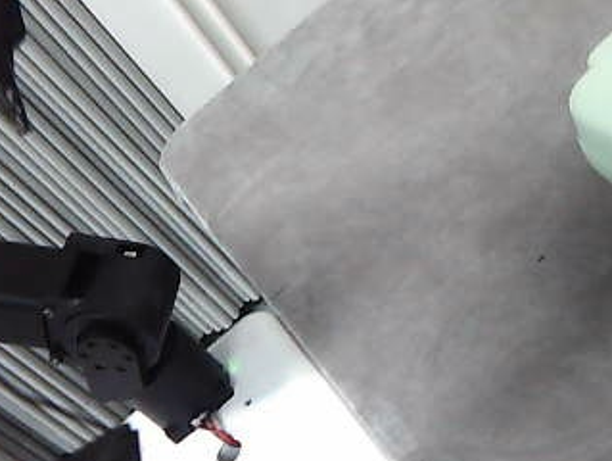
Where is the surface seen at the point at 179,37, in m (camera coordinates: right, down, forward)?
(-0.217, -0.334, 1.531)

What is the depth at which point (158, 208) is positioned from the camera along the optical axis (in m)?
1.68

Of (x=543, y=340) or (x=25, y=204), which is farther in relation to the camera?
(x=25, y=204)

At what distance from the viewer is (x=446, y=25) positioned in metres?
0.77

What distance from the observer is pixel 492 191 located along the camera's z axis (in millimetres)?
607

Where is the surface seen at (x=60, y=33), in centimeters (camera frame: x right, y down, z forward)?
(-39.5, -31.9, 145.7)

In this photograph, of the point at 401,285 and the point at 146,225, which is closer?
the point at 401,285

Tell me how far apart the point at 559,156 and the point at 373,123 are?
194mm

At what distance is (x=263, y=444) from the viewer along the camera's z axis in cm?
58.2

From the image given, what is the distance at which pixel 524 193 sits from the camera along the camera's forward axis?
0.59 meters

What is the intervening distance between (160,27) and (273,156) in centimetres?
80.1

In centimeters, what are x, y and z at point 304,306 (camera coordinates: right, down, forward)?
(-0.1, 5.6, 63.7)

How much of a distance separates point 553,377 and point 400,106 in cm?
32.1

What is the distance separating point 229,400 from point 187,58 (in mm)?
1030

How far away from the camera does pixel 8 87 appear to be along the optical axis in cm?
38.2

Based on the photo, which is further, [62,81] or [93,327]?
[62,81]

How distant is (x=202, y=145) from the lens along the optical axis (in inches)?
34.33

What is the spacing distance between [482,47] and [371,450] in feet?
1.20

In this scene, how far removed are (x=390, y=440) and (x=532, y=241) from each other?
0.16 metres

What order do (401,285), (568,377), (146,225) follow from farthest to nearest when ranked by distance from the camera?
(146,225) > (401,285) > (568,377)

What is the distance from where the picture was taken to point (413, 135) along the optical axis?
27.47 inches

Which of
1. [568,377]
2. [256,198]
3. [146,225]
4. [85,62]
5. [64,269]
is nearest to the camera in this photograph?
[568,377]

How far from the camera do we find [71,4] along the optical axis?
1441 millimetres
